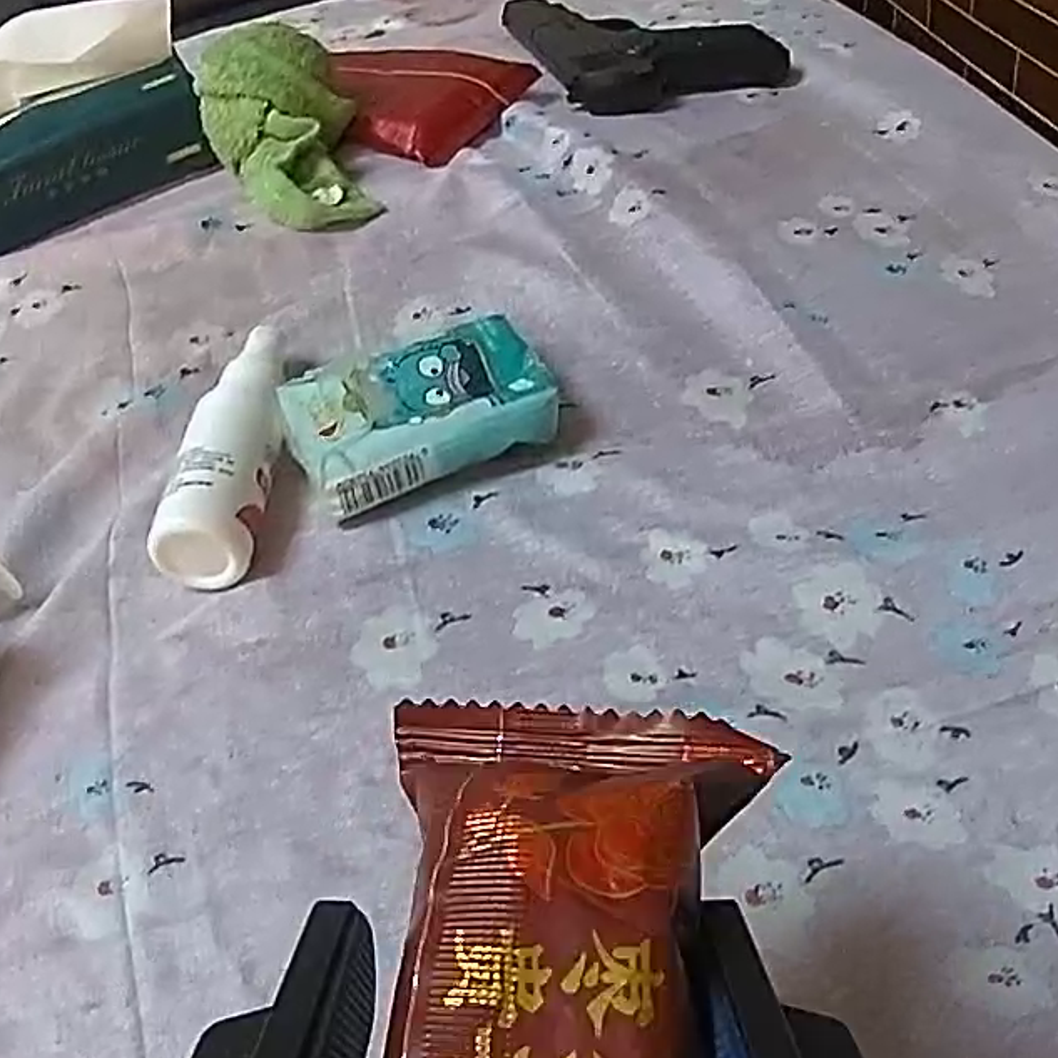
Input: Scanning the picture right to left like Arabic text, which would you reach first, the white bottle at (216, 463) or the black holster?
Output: the black holster
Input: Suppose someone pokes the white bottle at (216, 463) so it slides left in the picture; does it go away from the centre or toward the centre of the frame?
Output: away from the centre
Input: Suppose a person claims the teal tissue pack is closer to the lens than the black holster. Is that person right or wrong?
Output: right
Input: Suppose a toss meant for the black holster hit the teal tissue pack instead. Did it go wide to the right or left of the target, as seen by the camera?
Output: left
